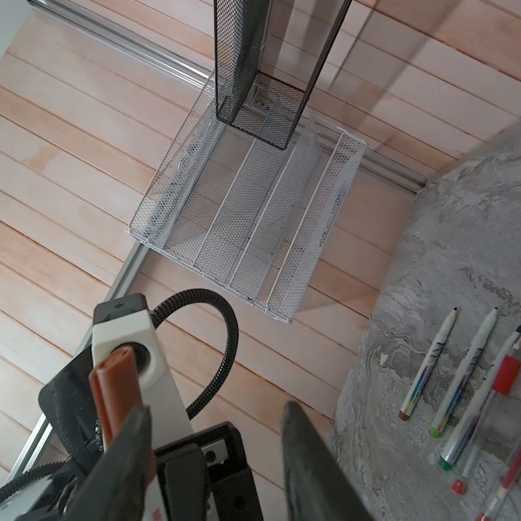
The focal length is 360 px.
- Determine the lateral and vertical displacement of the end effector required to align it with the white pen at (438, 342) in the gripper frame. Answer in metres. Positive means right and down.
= 0.251, 0.211
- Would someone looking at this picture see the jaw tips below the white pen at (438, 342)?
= yes
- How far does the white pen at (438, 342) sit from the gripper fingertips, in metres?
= 0.410
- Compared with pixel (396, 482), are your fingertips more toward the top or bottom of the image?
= top
